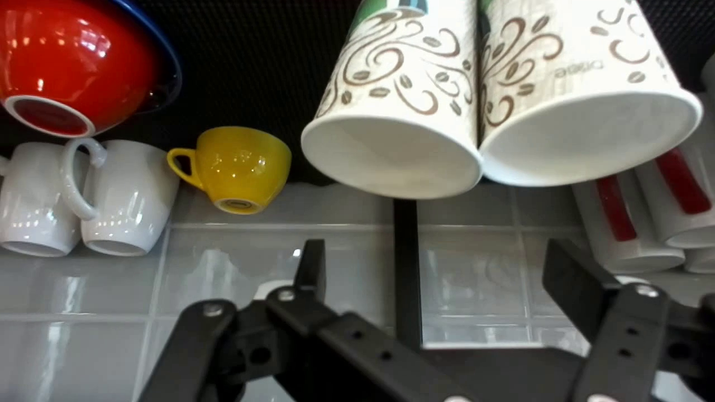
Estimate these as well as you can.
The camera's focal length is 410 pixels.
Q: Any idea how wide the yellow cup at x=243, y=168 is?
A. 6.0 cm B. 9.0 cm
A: B
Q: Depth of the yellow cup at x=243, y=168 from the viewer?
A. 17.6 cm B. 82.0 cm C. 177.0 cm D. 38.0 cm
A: D
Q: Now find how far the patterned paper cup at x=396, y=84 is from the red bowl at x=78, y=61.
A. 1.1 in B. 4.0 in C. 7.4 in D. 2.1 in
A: C
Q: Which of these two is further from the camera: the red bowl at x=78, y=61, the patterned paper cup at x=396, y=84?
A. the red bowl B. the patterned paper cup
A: A
